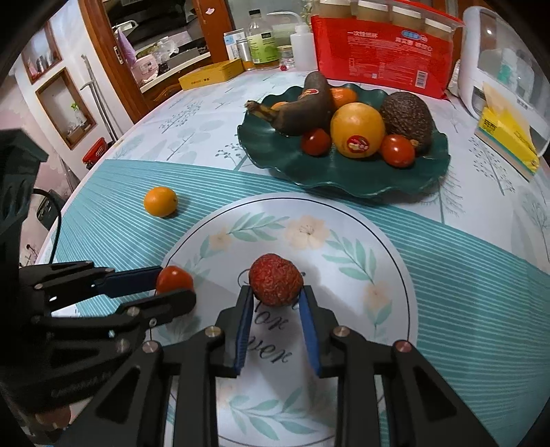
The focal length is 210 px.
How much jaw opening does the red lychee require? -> 1.3 inches
